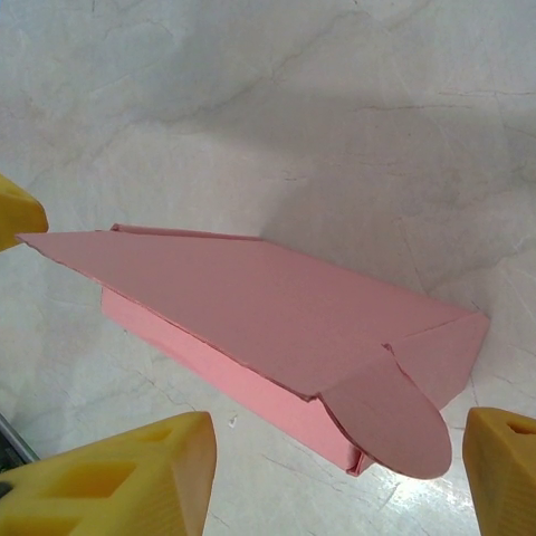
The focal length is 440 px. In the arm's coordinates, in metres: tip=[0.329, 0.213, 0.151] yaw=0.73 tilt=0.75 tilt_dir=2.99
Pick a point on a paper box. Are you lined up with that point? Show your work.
Paper box: at (350, 360)
Where the gripper would land if lowered straight down: (483, 363)
Error right in the image ≈ -0.004 m
Error up in the image ≈ 0.015 m
Image right, in the arm's axes = (cos(yaw), sin(yaw)) = (cos(0.73), sin(0.73)) = (0.745, 0.667)
Image up, in the arm's axes = (-sin(yaw), cos(yaw)) = (-0.667, 0.745)
Move = error right × image right + error up × image up = -0.004 × (0.745, 0.667) + 0.015 × (-0.667, 0.745) = (-0.013, 0.009) m
New position = tip + move = (0.329, 0.213) + (-0.013, 0.009) = (0.316, 0.222) m
Length of the move = √((-0.013)² + 0.009²) = 0.016 m
Lined up (within 0.02 m)? 0.016 < 0.02, so yes
